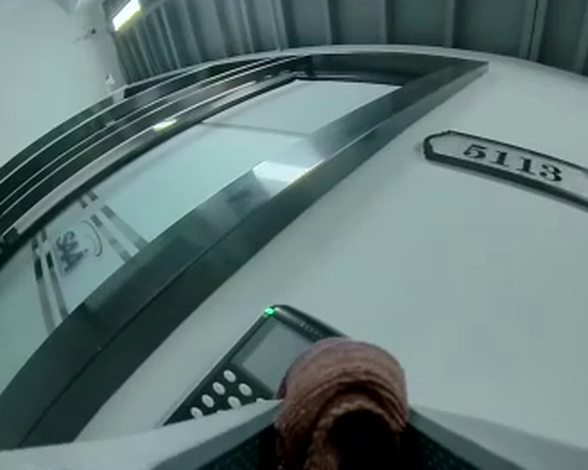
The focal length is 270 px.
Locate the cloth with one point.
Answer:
(339, 436)

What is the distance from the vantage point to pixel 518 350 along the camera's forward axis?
0.442ft

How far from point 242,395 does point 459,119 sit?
557 millimetres

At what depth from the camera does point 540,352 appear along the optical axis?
127mm

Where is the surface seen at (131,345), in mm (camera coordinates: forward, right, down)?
(195, -131, 83)

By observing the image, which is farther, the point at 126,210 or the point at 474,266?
the point at 126,210

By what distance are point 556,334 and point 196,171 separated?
669mm

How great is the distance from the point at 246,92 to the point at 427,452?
1.245 meters

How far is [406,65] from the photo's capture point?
104.6 cm

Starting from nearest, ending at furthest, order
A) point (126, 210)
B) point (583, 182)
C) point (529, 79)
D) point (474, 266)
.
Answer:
point (474, 266) < point (583, 182) < point (126, 210) < point (529, 79)

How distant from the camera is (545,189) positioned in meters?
0.248

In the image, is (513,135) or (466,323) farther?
(513,135)

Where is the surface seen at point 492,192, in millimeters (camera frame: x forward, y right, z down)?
(265, 227, -55)

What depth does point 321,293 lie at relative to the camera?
216mm

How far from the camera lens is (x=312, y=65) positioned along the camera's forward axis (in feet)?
4.231

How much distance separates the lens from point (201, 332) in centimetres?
21.5

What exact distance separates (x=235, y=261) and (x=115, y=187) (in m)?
0.634

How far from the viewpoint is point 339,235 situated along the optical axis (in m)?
0.265
